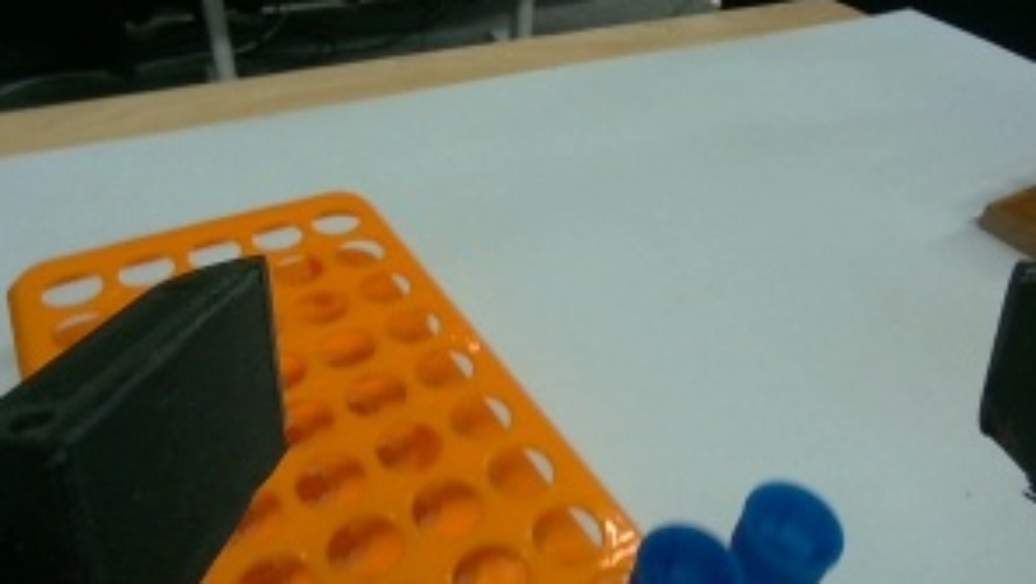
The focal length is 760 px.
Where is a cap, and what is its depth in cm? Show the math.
Pixel: (789, 533)
Opposite edges: (733, 547), (841, 547)
Apparent size = 841 - 733 = 108 px
Actual size ≈ 1.7 cm
Depth = focal length * actual size / apparent size = 760 * 1.7 / 108 = 12.0 cm
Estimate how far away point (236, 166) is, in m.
0.402
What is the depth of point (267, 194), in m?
0.386
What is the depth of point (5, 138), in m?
0.437
